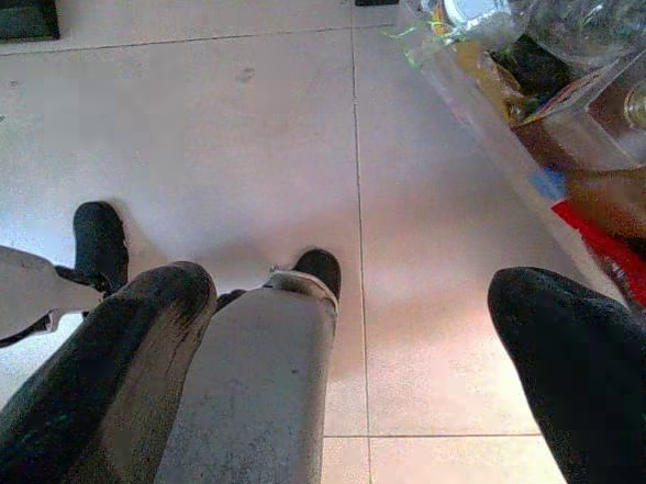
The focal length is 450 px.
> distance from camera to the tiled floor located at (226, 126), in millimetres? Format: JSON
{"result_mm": 604}
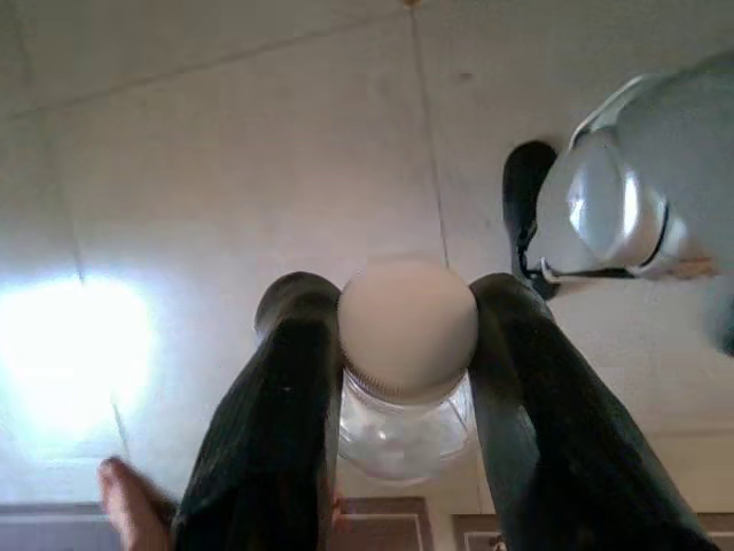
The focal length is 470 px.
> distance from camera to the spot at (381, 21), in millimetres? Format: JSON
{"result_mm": 575}
